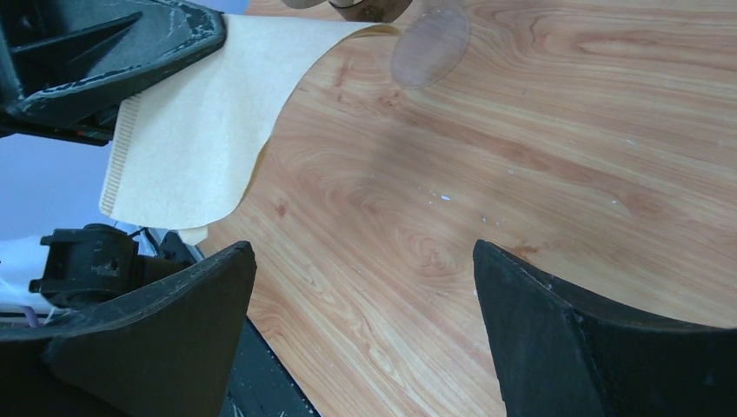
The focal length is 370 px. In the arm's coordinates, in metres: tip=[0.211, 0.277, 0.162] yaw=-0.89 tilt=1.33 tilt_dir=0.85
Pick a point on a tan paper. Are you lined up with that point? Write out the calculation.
Tan paper: pixel (195, 123)
Going straight down, the gripper lands at: (482, 299)
Gap right in the image: about -0.036 m
Gap up in the image: about 0.046 m
Image right, in the arm's axes = (cos(yaw), sin(yaw)) = (cos(-0.89), sin(-0.89)) = (0.629, -0.777)
Image up, in the arm's axes = (-sin(yaw), cos(yaw)) = (0.777, 0.629)
Move = gap right * image right + gap up * image up = -0.036 * (0.629, -0.777) + 0.046 * (0.777, 0.629) = (0.013, 0.057) m
Target = tip + move = (0.211, 0.277) + (0.013, 0.057) = (0.224, 0.334) m
Distance to move = sqrt(0.013^2 + 0.057^2) = 0.058 m
Lined up (within 0.02 m)? 0.058 >= 0.02, so no
